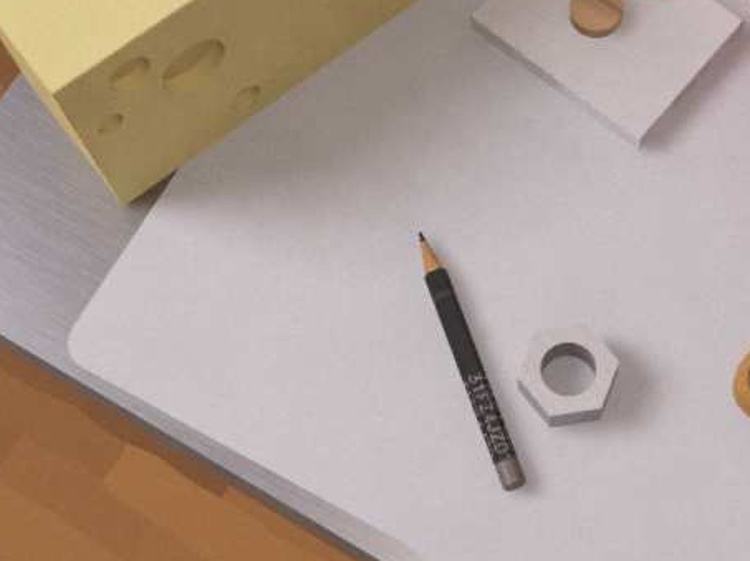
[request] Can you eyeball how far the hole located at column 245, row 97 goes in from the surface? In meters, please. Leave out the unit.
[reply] 0.006
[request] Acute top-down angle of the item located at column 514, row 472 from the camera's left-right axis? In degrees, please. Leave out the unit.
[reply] 71
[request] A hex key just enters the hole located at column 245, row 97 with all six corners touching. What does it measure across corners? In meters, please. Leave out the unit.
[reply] 0.013
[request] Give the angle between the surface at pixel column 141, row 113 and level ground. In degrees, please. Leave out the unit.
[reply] 90
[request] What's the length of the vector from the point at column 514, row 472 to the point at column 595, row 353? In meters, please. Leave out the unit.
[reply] 0.052
